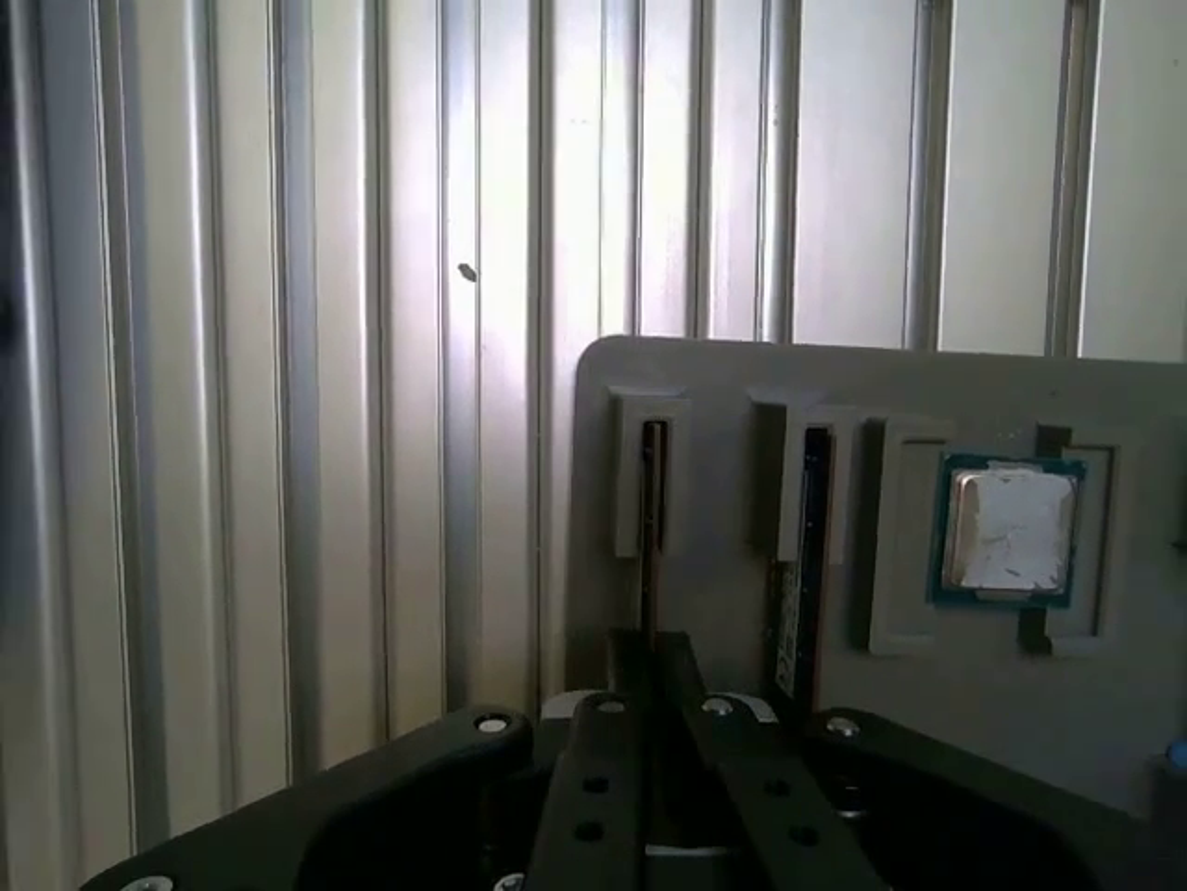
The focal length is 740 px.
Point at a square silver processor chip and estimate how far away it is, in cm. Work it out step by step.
Pixel: (1011, 511)
Opposite edges: (1004, 594), (1016, 465)
Apparent span = √((1016 - 1004)² + (594 - 465)²) = 130 px
Physical span ≈ 3.2 cm
Distance = focal length · physical span / apparent span = 740 · 3.2 / 130 = 18.2 cm
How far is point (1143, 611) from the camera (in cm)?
19.1
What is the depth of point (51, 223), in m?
0.172
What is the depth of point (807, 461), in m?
0.164
